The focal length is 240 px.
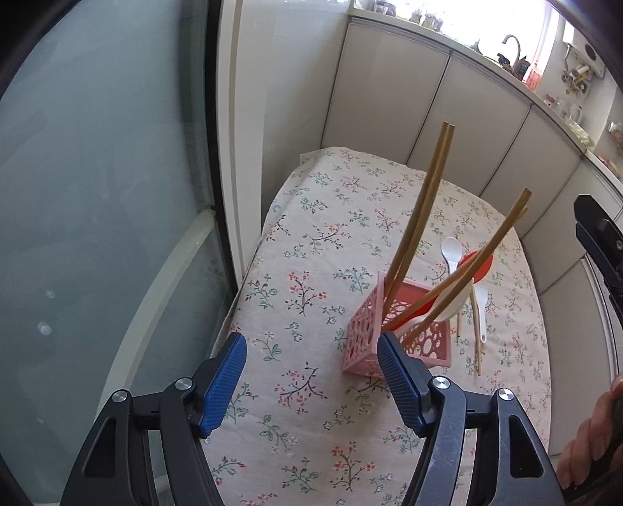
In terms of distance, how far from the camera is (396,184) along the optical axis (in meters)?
0.485

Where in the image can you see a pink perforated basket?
(405, 339)

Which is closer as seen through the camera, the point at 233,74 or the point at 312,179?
the point at 233,74

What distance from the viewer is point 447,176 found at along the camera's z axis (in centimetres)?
90.9

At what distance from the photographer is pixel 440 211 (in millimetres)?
470

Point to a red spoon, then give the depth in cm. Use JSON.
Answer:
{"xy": [484, 266], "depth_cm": 18.4}

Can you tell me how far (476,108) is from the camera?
0.617m

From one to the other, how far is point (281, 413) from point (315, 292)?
6.00 inches

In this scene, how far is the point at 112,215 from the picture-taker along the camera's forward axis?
0.091 m

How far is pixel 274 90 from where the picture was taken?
396 millimetres

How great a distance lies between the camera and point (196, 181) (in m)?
0.158

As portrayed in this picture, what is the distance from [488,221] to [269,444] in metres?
0.662

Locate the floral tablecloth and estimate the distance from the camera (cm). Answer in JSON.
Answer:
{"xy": [312, 241], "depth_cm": 34.9}

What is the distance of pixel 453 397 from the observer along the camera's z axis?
62mm

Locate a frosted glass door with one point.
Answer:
[97,195]

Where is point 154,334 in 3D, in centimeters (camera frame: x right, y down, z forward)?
(-11.3, 4.3, 14.1)

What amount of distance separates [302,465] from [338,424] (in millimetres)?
60

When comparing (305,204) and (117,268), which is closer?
(117,268)

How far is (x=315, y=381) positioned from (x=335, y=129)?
3.377 feet

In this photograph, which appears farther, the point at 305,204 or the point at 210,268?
the point at 305,204

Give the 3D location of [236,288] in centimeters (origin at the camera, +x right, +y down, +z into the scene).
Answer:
(-9.1, 1.8, 27.8)
